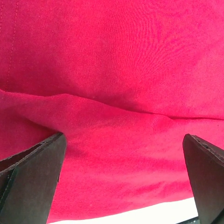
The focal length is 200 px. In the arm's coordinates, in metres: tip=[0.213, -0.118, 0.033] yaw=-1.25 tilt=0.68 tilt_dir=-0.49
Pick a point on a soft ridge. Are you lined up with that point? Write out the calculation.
Soft ridge: at (119, 109)
Spot straight below the gripper: (113, 125)
Gap right in the picture: about 0.008 m
Gap up in the picture: about 0.011 m
Picture right, in the arm's axes = (cos(yaw), sin(yaw)) = (cos(-1.25), sin(-1.25)) = (0.315, -0.949)
Picture up, in the arm's axes = (-sin(yaw), cos(yaw)) = (0.949, 0.315)
Move = gap right * picture right + gap up * picture up = 0.008 * (0.315, -0.949) + 0.011 * (0.949, 0.315) = (0.013, -0.004) m
New position = tip + move = (0.213, -0.118) + (0.013, -0.004) = (0.226, -0.122) m
Distance to move = sqrt(0.013^2 + (-0.004)^2) = 0.014 m
Lined up (within 0.02 m)? 0.014 < 0.02, so yes
